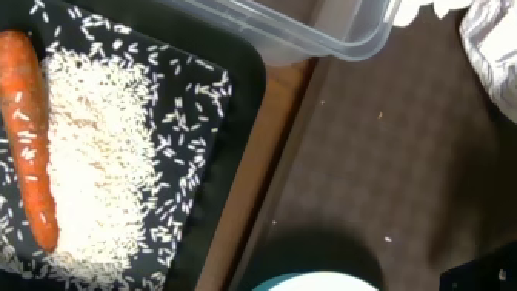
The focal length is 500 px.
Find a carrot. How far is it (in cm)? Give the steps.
Position in the image: (14, 66)
Endpoints: (5, 31), (57, 240)
Size in the image = sqrt((57 - 5)^2 + (240 - 31)^2) = 215 px
True size ≈ 12.3 cm
Distance = focal length * true size / size in the image = 500 * 12.3 / 215 = 28.6 cm
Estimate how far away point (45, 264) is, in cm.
30.4
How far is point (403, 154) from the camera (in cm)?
35.8
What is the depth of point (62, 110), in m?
0.301
